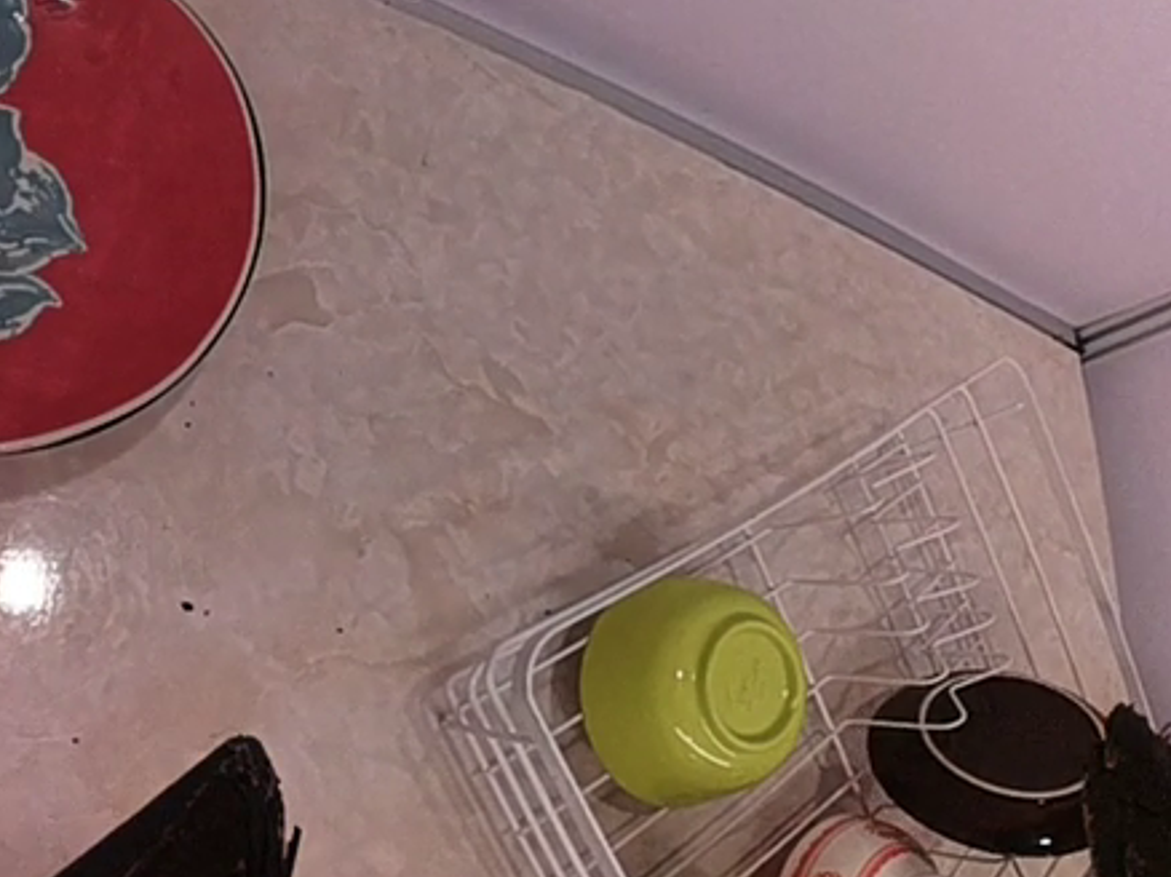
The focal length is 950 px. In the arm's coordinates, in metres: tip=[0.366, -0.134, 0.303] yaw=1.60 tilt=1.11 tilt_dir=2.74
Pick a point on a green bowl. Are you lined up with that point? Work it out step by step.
Green bowl: at (696, 669)
Spot straight below the gripper: (170, 759)
Gap right in the image ≈ 0.192 m
Gap up in the image ≈ 0.052 m
Image right, in the arm's axes = (cos(yaw), sin(yaw)) = (cos(1.60), sin(1.60)) = (-0.029, 1.000)
Image up, in the arm's axes = (-sin(yaw), cos(yaw)) = (-1.000, -0.029)
Move = gap right · image right + gap up · image up = 0.192 · (-0.029, 1.000) + 0.052 · (-1.000, -0.029) = (-0.058, 0.190) m
Goal = tip + move = (0.366, -0.134) + (-0.058, 0.190) = (0.308, 0.056) m
Length of the move = √((-0.058)² + 0.190²) = 0.199 m
Lined up (within 0.02 m)? 0.199 ≥ 0.02, so no
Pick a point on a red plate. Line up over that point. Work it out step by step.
Red plate: at (41, 164)
Spot straight below the gripper: (170, 759)
Gap right in the image ≈ -0.100 m
Gap up in the image ≈ 0.197 m
Image right, in the arm's axes = (cos(yaw), sin(yaw)) = (cos(1.60), sin(1.60)) = (-0.029, 1.000)
Image up, in the arm's axes = (-sin(yaw), cos(yaw)) = (-1.000, -0.029)
Move = gap right · image right + gap up · image up = -0.100 · (-0.029, 1.000) + 0.197 · (-1.000, -0.029) = (-0.194, -0.106) m
Goal = tip + move = (0.366, -0.134) + (-0.194, -0.106) = (0.172, -0.240) m
Length of the move = √((-0.194)² + (-0.106)²) = 0.221 m
Lined up to begin with (within 0.02 m)? 0.221 ≥ 0.02, so no
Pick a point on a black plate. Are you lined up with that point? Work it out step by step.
Black plate: at (993, 784)
Spot straight below the gripper: (170, 759)
Gap right in the image ≈ 0.359 m
Gap up in the image ≈ -0.005 m
Image right, in the arm's axes = (cos(yaw), sin(yaw)) = (cos(1.60), sin(1.60)) = (-0.029, 1.000)
Image up, in the arm's axes = (-sin(yaw), cos(yaw)) = (-1.000, -0.029)
Move = gap right · image right + gap up · image up = 0.359 · (-0.029, 1.000) + (-0.005) · (-1.000, -0.029) = (-0.005, 0.359) m
Goal = tip + move = (0.366, -0.134) + (-0.005, 0.359) = (0.361, 0.225) m
Length of the move = √((-0.005)² + 0.359²) = 0.359 m
Lined up (within 0.02 m)? 0.359 ≥ 0.02, so no
